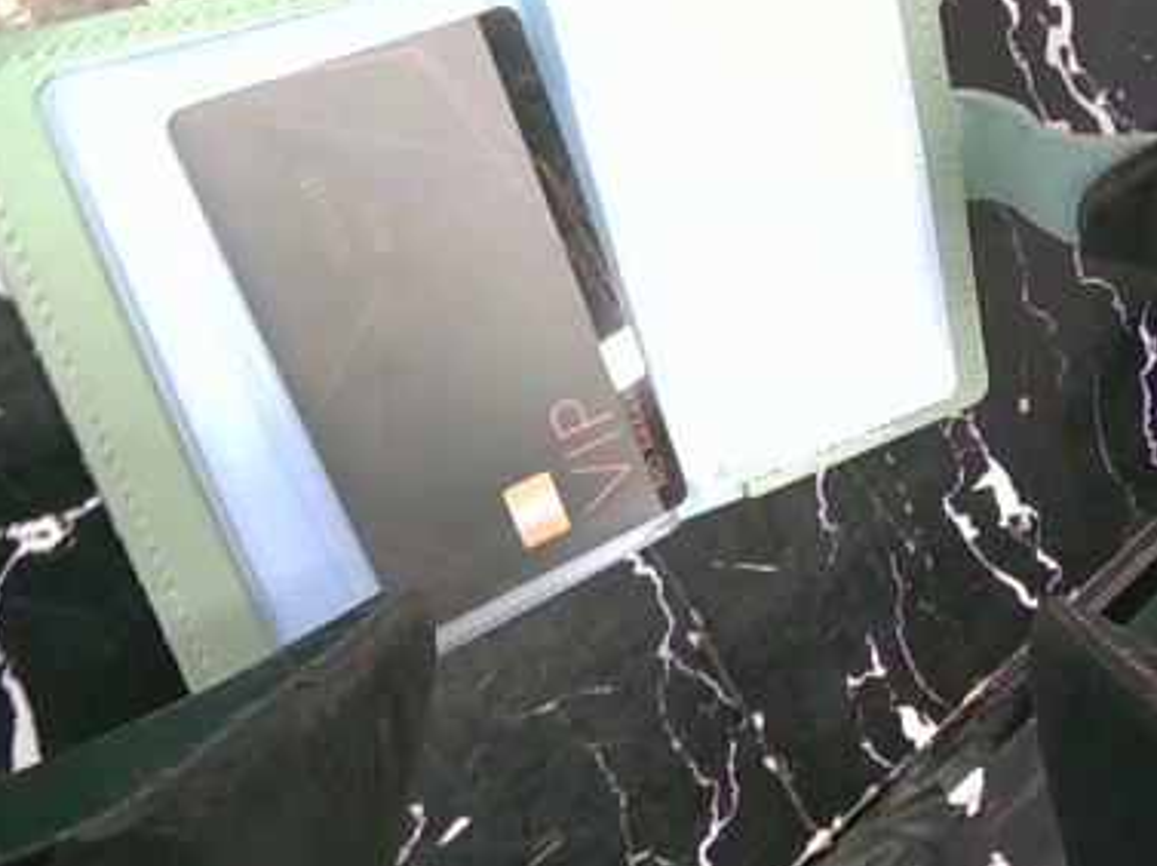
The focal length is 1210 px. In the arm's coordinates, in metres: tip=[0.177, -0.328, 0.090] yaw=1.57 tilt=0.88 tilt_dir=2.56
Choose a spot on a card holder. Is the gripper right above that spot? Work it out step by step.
Card holder: at (738, 41)
Spot straight below the gripper: (526, 537)
Offset right in the picture ≈ 0.037 m
Offset up in the picture ≈ 0.082 m
Picture right, in the arm's axes = (cos(yaw), sin(yaw)) = (cos(1.57), sin(1.57)) = (0.001, 1.000)
Picture up, in the arm's axes = (-sin(yaw), cos(yaw)) = (-1.000, 0.001)
Move = offset right × picture right + offset up × picture up = 0.037 × (0.001, 1.000) + 0.082 × (-1.000, 0.001) = (-0.082, 0.037) m
Goal = tip + move = (0.177, -0.328) + (-0.082, 0.037) = (0.095, -0.291) m
Length of the move = √((-0.082)² + 0.037²) = 0.090 m
Lined up (within 0.02 m)? 0.090 ≥ 0.02, so no
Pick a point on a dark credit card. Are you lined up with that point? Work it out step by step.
Dark credit card: at (369, 188)
Spot straight below the gripper: (526, 537)
Offset right in the picture ≈ -0.024 m
Offset up in the picture ≈ 0.056 m
Picture right, in the arm's axes = (cos(yaw), sin(yaw)) = (cos(1.57), sin(1.57)) = (0.001, 1.000)
Picture up, in the arm's axes = (-sin(yaw), cos(yaw)) = (-1.000, 0.001)
Move = offset right × picture right + offset up × picture up = -0.024 × (0.001, 1.000) + 0.056 × (-1.000, 0.001) = (-0.056, -0.024) m
Goal = tip + move = (0.177, -0.328) + (-0.056, -0.024) = (0.121, -0.352) m
Length of the move = √((-0.056)² + (-0.024)²) = 0.061 m
Lined up (within 0.02 m)? 0.061 ≥ 0.02, so no
